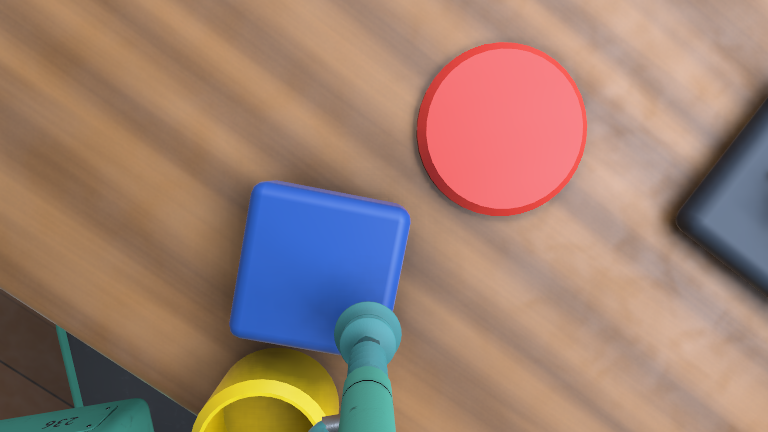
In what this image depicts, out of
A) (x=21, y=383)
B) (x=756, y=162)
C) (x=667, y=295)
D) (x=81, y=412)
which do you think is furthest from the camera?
(x=21, y=383)

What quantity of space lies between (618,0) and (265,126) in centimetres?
23.1

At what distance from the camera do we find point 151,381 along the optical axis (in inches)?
11.70

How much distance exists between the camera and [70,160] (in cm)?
28.0

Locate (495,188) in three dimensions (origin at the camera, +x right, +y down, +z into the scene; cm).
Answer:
(6.8, -1.7, 28.1)

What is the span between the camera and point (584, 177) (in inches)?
11.52

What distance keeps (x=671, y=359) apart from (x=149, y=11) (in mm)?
399

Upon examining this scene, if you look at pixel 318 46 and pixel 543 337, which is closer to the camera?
pixel 318 46

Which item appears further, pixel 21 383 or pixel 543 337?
pixel 21 383

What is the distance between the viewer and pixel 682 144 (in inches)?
11.53

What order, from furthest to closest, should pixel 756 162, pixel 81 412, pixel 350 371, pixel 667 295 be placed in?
pixel 81 412 > pixel 667 295 > pixel 756 162 > pixel 350 371

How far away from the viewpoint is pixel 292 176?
0.29 metres

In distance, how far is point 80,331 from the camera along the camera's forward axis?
292mm

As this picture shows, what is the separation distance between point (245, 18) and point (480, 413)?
0.960ft

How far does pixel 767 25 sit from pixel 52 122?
1.462 ft

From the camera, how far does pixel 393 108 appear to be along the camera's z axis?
0.932 feet

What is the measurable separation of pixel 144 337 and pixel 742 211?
0.38 meters

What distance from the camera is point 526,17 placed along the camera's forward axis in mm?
281

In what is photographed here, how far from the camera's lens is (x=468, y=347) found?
0.30m

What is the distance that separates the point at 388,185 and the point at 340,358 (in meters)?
0.12

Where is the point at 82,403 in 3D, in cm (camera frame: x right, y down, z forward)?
(-54.5, 33.9, 82.8)

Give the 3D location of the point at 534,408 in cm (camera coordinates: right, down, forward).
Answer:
(10.1, 12.9, 30.7)

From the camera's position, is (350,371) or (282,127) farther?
(282,127)
